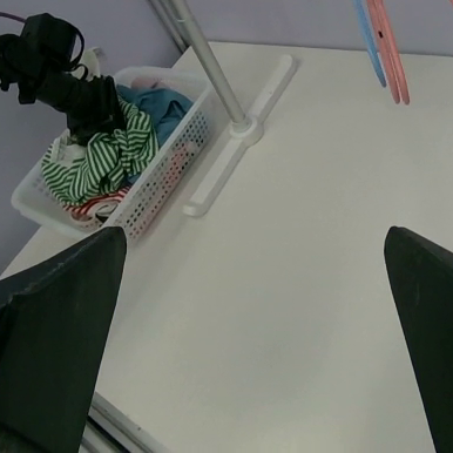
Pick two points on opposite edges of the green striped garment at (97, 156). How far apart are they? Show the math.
Physical span ~ 20.8 cm
Opposite edges: (49, 189), (151, 122)
Span in the image = sqrt((151 - 49)**2 + (189 - 122)**2) = 122 px
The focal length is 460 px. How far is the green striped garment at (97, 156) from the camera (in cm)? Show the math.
Depth = focal length * physical span / span in the image = 460 * 20.8 / 122 = 78.4 cm
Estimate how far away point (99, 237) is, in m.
0.129
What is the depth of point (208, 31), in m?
1.040
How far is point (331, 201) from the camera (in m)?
0.666
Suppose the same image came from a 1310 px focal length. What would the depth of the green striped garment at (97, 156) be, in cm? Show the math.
Depth = focal length * physical span / span in the image = 1310 * 20.8 / 122 = 223.3 cm
